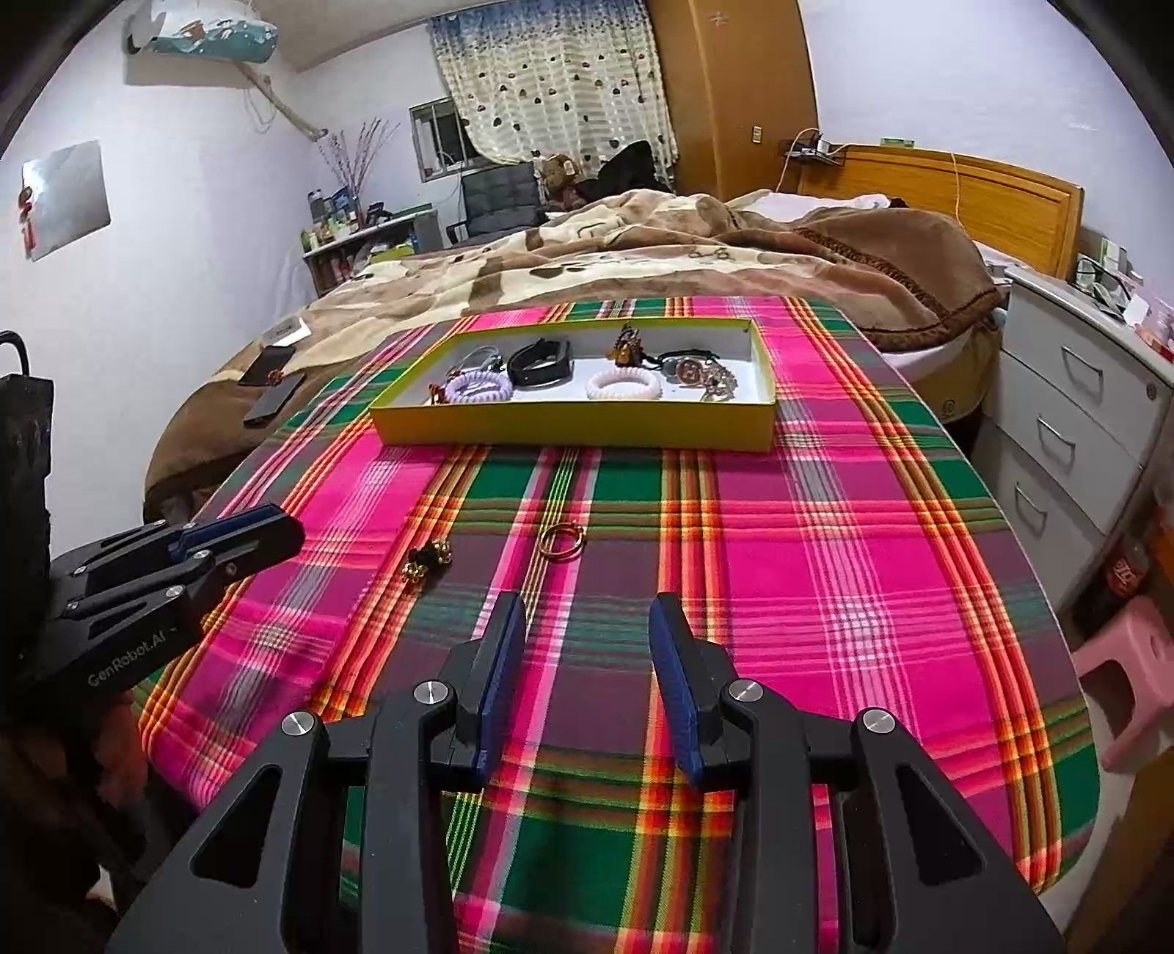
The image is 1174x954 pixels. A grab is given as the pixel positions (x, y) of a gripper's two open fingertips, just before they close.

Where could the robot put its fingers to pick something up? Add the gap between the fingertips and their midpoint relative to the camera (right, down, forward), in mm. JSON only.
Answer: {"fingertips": [[393, 589], [460, 539]], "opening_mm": 44, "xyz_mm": [-79, 37, 217]}

